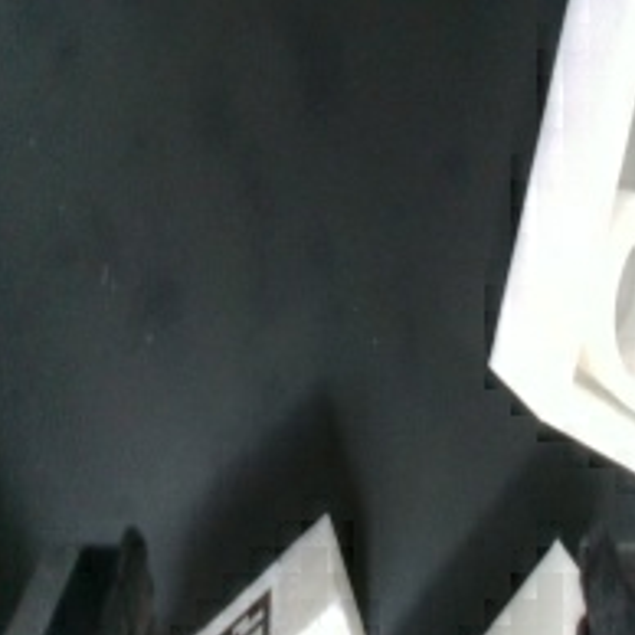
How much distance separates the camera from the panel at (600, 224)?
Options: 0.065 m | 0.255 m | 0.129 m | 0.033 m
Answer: 0.129 m
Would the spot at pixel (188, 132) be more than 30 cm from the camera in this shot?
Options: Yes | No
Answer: No
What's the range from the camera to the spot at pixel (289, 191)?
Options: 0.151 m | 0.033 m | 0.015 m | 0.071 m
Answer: 0.151 m
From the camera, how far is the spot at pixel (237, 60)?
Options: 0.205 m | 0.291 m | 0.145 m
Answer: 0.145 m
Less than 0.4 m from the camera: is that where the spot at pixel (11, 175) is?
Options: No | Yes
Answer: Yes
